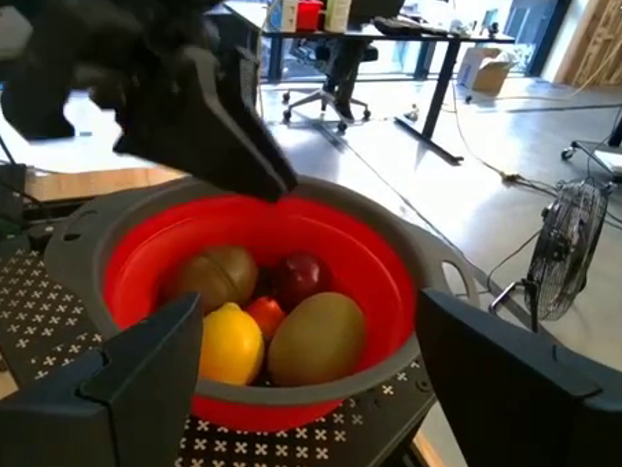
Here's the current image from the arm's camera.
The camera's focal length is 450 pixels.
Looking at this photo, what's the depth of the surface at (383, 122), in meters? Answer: 3.54 m.
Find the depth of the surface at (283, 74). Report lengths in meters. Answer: 3.66 m.
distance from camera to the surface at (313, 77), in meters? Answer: 3.79 m.
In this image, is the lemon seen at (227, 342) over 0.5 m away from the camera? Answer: No.
